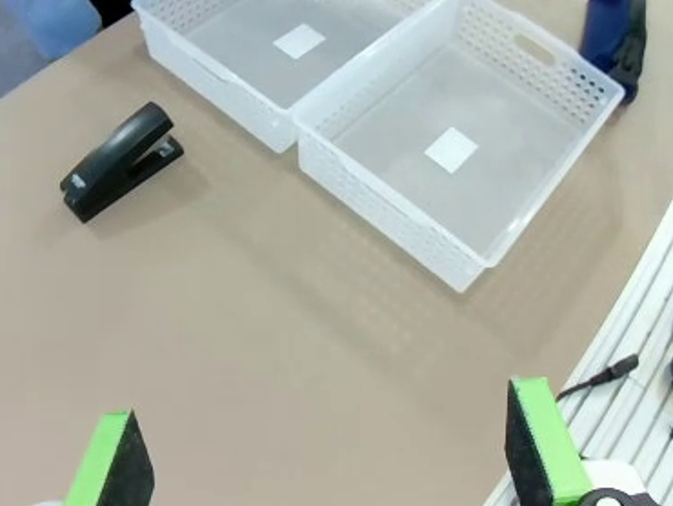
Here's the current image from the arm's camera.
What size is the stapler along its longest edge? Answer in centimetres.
Around 11.6 cm.

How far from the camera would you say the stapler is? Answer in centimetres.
Around 56.2 cm.

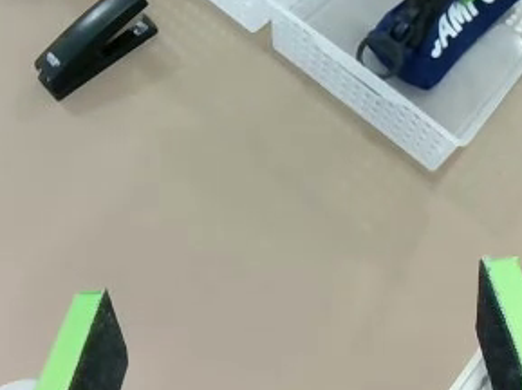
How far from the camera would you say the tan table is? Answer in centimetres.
Around 52.0 cm.

